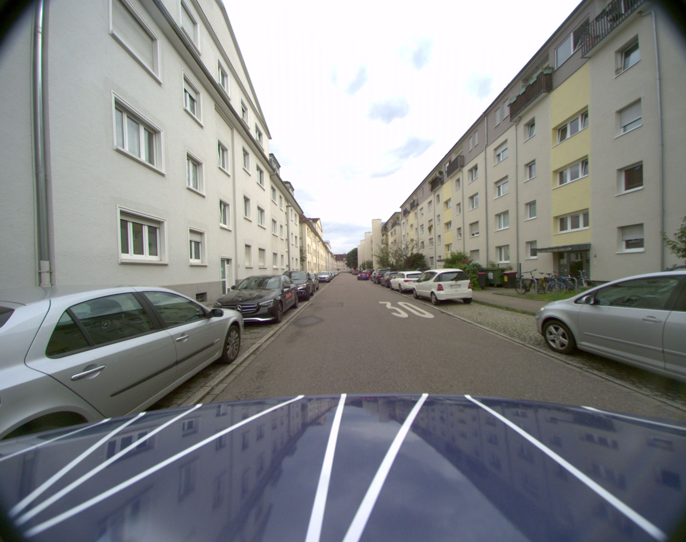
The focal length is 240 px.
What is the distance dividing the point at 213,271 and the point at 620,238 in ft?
63.3

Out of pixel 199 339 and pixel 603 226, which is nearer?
pixel 199 339

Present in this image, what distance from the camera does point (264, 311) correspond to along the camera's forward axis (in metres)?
6.68

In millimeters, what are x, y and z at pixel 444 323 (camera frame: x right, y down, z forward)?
(3216, 1586, 7761)

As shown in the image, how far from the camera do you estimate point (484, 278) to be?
15.0 m

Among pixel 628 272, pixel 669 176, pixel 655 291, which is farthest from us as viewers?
pixel 628 272

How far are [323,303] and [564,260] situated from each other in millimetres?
15026

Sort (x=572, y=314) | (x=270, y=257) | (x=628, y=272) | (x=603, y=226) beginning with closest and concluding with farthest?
(x=572, y=314) → (x=628, y=272) → (x=603, y=226) → (x=270, y=257)

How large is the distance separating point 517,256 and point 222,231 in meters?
20.0

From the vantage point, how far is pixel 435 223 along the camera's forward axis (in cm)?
3373

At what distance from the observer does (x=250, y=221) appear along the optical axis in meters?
15.8

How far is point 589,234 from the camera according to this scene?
41.6 feet

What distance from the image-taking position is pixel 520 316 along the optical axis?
26.2 feet

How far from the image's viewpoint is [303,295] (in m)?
12.2

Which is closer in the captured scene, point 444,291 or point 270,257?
point 444,291

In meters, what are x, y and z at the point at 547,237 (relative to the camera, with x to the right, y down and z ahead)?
(12.94, -2.30, 15.31)

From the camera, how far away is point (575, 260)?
1486cm

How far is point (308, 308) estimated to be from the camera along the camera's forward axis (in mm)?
10774

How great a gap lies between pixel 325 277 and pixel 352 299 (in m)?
19.9

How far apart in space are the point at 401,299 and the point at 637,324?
10.6 m

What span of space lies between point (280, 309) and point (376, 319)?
10.5ft

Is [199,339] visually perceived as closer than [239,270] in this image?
Yes

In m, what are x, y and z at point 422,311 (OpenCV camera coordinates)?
(3.23, 1.57, 9.92)
